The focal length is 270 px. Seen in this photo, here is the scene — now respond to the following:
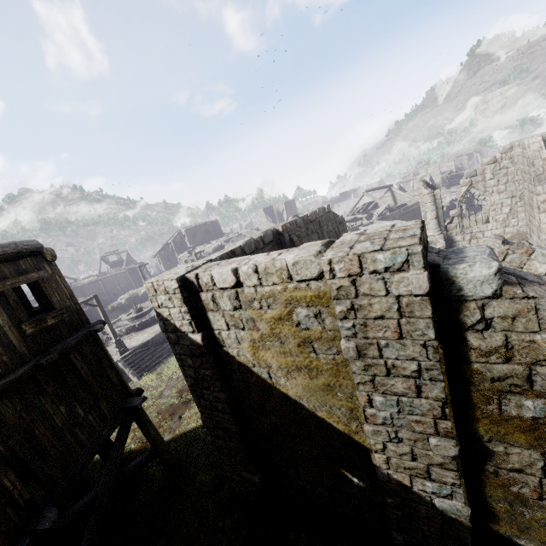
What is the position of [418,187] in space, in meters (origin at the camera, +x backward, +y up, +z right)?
(-19.59, 6.15, 10.44)

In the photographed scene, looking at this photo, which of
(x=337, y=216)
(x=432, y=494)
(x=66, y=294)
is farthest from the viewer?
(x=337, y=216)

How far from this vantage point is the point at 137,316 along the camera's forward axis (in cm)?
2558

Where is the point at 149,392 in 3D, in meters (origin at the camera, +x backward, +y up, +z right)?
(-16.81, -7.33, -7.59)

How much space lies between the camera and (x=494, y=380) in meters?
3.74

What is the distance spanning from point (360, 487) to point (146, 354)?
18.6m

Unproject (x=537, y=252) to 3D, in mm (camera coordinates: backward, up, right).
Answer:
(-6566, 482, 6351)

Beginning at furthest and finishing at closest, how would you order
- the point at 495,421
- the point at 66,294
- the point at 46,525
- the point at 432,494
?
the point at 66,294
the point at 46,525
the point at 432,494
the point at 495,421

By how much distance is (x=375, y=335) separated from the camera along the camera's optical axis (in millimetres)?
3969

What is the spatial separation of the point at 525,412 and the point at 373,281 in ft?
8.95

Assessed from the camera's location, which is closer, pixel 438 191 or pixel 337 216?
pixel 337 216

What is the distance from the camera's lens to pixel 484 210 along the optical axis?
36.5 metres

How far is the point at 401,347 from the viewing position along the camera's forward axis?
385 centimetres

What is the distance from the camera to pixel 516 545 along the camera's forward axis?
451cm

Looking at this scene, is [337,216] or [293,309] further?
[337,216]

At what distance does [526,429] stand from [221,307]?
5229 millimetres

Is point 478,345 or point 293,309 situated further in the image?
point 293,309

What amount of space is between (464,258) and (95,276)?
56172 mm

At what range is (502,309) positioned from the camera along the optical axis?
3381 mm

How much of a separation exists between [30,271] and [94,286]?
158 ft

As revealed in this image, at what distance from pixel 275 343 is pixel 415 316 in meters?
2.77

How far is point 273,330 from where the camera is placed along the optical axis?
5.33 m

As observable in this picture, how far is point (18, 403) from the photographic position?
6215mm
